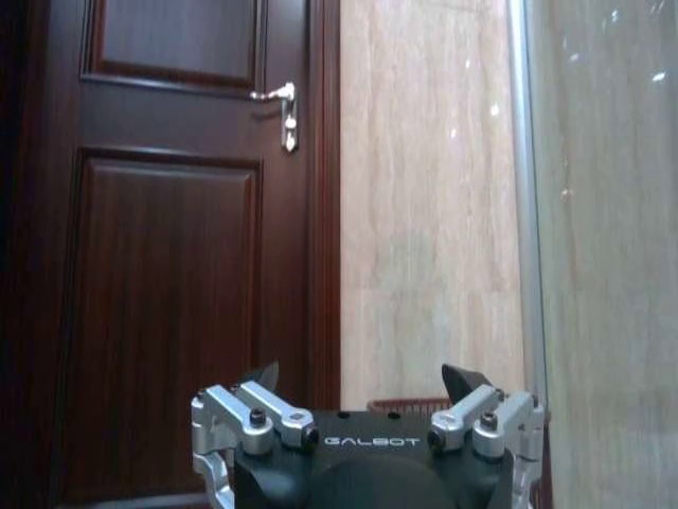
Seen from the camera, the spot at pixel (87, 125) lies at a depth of 86.0 cm.
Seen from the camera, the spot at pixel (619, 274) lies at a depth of 100.3 cm.
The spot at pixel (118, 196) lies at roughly 86.0 cm from the camera.
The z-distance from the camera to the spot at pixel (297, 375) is 90.1 cm.
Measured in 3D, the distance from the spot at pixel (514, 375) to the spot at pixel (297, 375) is 56.8 cm.
